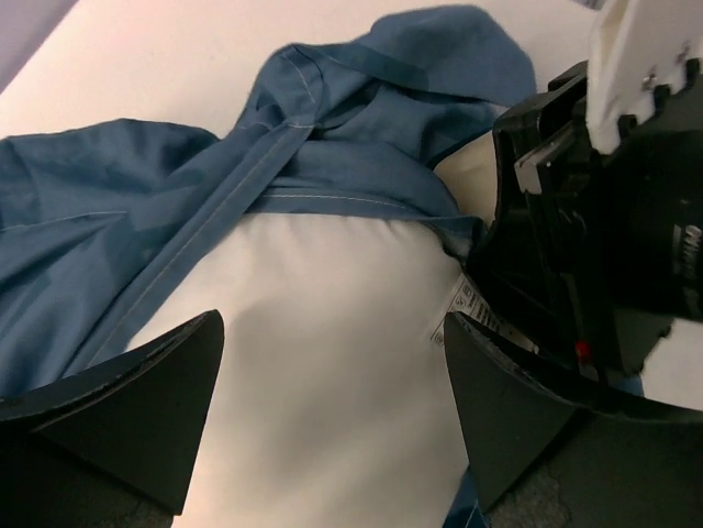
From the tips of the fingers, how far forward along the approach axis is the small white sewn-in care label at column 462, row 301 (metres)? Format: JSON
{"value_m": 0.029}
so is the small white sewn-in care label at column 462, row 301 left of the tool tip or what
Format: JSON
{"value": false}
